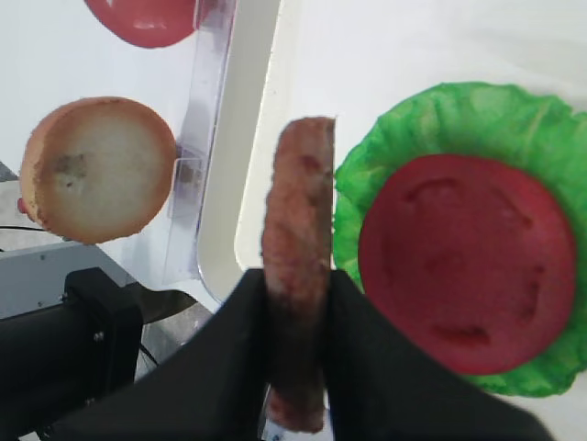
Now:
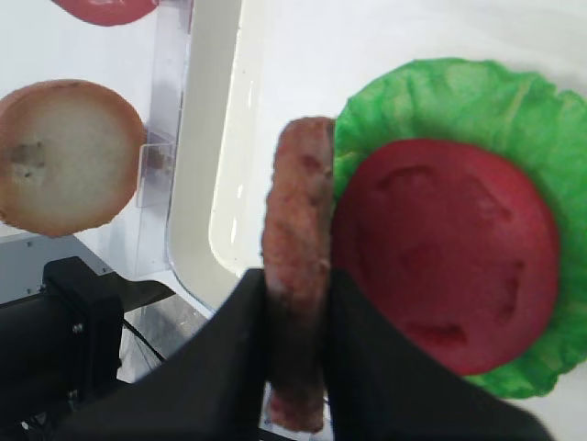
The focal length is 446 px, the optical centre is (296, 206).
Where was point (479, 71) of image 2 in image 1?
[501, 94]
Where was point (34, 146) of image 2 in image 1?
[77, 158]
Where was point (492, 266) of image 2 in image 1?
[514, 271]
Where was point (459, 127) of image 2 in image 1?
[483, 144]
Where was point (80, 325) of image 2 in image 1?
[101, 333]
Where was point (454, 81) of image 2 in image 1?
[478, 102]
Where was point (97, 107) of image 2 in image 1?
[135, 123]
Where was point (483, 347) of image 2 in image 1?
[505, 348]
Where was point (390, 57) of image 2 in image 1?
[415, 80]
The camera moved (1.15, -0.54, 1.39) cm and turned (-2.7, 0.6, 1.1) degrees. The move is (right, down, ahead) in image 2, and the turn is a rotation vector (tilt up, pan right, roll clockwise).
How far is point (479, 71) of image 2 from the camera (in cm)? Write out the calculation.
Same point in image 1: (501, 94)
Lens distortion: small
Without the rotation = (501, 94) rotated by (2.7, -0.6, -1.1) degrees = (496, 68)
Disparity in x = 496 − 479 = 17 px
Pixels from centre = 496 − 296 = 200 px
Depth = (focal length × move right − pixels from centre × move ahead) ÷ disparity = (446 × 1.15 − 200 × 1.39) ÷ 17 = (512.9 − 278) ÷ 17 = 234.9 ÷ 17 = 13.8 cm
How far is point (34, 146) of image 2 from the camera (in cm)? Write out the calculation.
Same point in image 1: (77, 158)
Lens distortion: small
Without the rotation = (77, 158) rotated by (2.7, -0.6, -1.1) degrees = (69, 141)
Disparity in x = 69 − 34 = 35 px
Pixels from centre = 69 − 296 = -227 px
Depth = (focal length × move right − pixels from centre × move ahead) ÷ disparity = (446 × 1.15 − (-227) × 1.39) ÷ 35 = (512.9 − (-315.53)) ÷ 35 = 828.43 ÷ 35 = 23.7 cm
